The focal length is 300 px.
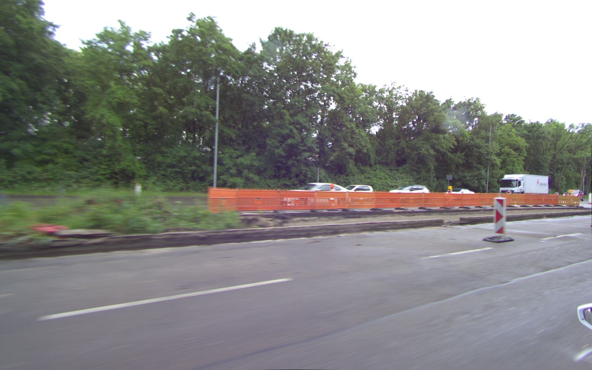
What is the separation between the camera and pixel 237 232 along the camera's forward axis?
8659 millimetres

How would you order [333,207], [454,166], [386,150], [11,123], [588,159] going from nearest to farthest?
1. [333,207]
2. [11,123]
3. [386,150]
4. [454,166]
5. [588,159]

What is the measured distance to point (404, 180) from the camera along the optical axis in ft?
122

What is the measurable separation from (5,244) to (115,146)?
63.6 ft

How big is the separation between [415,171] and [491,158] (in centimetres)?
1441

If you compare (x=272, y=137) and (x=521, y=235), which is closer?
(x=521, y=235)

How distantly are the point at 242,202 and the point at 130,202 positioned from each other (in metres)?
5.43

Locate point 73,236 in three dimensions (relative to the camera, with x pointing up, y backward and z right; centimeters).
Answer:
(-106, -679, -502)

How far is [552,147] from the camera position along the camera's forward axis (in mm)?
59520

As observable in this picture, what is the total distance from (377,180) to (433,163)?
1478 centimetres

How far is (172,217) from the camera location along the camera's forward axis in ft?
28.6

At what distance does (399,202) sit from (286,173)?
1398 centimetres

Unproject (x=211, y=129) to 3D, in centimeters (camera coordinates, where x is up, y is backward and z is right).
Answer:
(496, -2728, -778)

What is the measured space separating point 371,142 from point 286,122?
21.5 m

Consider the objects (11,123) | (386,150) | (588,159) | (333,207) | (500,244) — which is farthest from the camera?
(588,159)

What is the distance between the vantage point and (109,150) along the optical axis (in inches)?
915

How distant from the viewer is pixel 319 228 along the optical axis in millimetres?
10166

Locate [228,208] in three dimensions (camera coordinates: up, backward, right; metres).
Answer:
(-0.75, -11.13, -2.56)

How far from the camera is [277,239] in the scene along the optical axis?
8.74 m

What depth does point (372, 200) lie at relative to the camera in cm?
1808

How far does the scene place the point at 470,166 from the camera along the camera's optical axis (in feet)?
141

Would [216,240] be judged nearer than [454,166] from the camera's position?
Yes

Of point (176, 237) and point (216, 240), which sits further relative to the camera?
point (216, 240)
